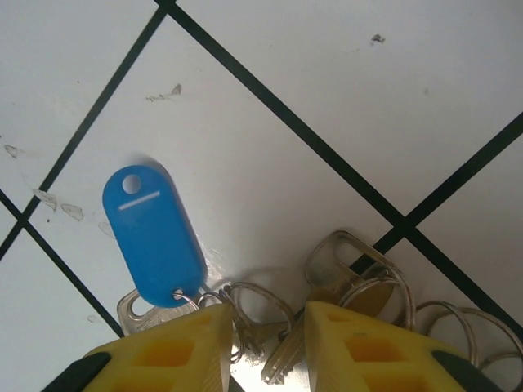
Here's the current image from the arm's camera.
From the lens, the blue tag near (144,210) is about 108 millimetres away.
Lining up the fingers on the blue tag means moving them 41 millimetres to the left and 21 millimetres up.
